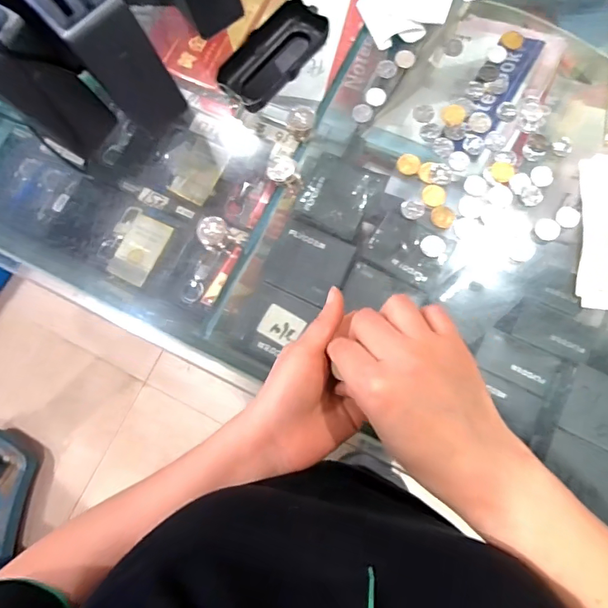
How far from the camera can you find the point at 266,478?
0.30 metres

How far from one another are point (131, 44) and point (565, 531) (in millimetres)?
411

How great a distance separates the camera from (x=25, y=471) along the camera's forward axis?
1.33 meters

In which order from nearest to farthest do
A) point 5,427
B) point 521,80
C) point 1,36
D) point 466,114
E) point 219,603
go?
point 219,603 → point 1,36 → point 466,114 → point 521,80 → point 5,427

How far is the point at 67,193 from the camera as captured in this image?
61.5 centimetres

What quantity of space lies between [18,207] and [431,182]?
0.55 meters

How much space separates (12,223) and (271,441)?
0.52 meters

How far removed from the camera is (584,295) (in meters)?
0.34

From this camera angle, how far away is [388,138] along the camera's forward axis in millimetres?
536

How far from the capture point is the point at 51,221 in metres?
0.61

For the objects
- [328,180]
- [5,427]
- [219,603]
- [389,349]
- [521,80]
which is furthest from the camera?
[5,427]

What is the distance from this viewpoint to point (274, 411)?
0.981 feet

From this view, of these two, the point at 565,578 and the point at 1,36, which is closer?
the point at 565,578

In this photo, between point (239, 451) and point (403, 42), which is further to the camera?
point (403, 42)

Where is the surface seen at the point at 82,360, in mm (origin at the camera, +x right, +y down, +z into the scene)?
(-665, 168, 1439)

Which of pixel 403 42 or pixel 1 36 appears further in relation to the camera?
pixel 403 42

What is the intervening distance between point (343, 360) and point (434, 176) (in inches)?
7.76

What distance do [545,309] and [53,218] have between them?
23.87 inches

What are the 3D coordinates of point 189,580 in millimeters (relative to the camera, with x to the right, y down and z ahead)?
(-48, 119, 207)

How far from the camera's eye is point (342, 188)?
1.451 ft

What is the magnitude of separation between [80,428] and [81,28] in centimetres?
135.4

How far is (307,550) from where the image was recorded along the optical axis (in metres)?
0.22

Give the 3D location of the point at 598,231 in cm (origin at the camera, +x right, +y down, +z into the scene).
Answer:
(24.5, -6.0, 34.8)
